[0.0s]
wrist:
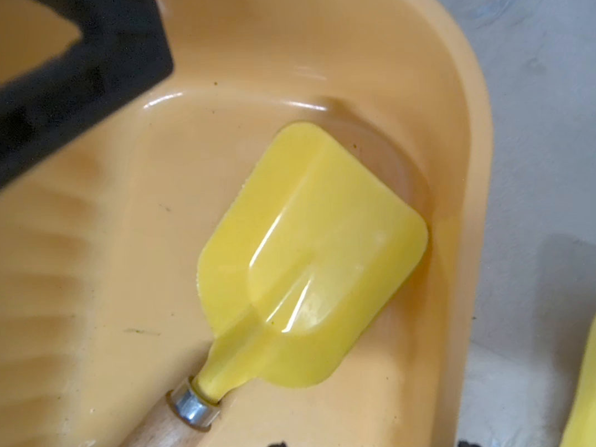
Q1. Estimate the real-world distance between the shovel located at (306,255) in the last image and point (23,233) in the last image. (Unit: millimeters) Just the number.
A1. 105

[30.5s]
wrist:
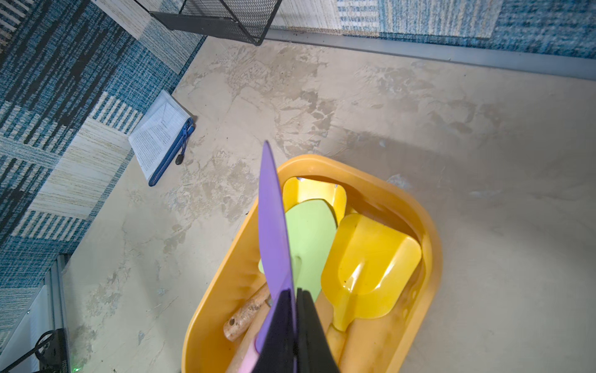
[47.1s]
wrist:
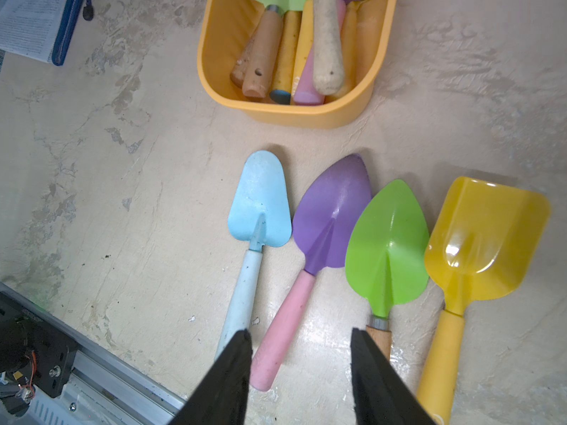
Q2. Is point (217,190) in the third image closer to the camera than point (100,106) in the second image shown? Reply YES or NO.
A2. YES.

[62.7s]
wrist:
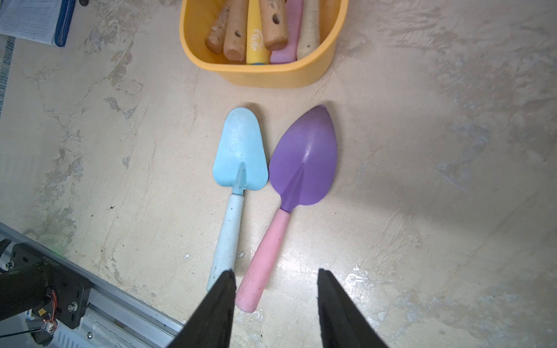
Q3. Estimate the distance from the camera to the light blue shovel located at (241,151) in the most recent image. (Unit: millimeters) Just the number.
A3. 247

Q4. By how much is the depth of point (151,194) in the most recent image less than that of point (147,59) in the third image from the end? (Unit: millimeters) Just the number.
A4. 260

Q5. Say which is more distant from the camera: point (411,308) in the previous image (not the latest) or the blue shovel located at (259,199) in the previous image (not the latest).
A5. blue shovel located at (259,199) in the previous image (not the latest)

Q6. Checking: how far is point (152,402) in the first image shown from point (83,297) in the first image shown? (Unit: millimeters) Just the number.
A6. 52

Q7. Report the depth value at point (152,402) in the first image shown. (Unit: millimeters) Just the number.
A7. 172

